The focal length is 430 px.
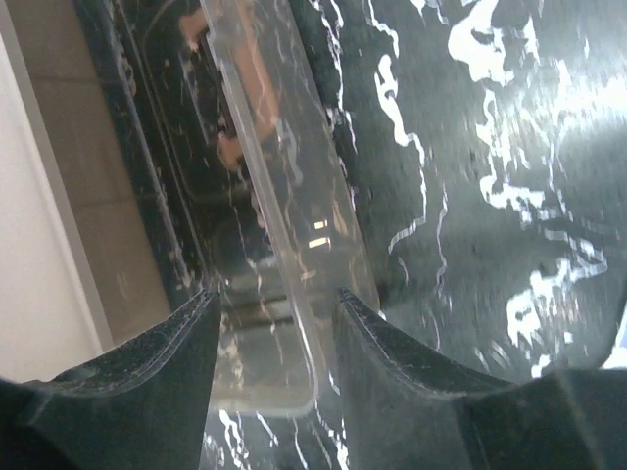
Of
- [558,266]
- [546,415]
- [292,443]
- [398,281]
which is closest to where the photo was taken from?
[546,415]

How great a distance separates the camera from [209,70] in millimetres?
337

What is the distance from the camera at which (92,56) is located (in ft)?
1.279

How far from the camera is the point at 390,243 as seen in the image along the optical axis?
0.913 feet

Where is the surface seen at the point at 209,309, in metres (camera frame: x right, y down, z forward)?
(-0.031, 0.022, 0.122)

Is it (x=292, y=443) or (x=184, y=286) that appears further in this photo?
(x=184, y=286)

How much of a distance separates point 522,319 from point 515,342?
14 mm

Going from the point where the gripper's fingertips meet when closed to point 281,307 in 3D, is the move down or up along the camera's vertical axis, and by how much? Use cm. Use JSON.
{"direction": "down", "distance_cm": 4.0}

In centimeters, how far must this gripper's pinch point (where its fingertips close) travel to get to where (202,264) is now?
25.1

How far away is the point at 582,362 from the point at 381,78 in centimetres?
19.2

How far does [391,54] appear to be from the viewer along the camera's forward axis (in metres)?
0.256

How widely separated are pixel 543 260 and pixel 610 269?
0.029m

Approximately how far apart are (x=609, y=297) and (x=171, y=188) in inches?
13.16

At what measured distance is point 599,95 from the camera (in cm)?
20.6

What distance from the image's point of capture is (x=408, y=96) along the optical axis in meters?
0.255

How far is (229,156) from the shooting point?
341mm

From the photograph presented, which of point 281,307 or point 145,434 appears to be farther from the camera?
point 281,307

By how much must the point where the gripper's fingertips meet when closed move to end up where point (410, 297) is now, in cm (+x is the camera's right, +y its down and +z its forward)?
(8.2, 2.1, 12.9)

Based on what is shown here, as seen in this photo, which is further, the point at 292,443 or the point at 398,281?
the point at 292,443

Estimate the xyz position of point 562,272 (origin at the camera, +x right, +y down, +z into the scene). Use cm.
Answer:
(12.8, 2.0, 22.8)

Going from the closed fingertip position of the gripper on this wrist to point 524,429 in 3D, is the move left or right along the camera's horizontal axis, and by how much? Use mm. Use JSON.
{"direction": "right", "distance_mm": 39}

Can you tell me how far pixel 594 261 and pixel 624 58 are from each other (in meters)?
0.094

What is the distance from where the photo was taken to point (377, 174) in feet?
0.899

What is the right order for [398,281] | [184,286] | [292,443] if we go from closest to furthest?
[398,281]
[292,443]
[184,286]

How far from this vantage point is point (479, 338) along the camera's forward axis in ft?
0.847

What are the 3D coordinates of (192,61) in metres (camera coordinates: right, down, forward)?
(-0.101, -0.144, 0.345)

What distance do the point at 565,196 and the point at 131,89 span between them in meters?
0.366
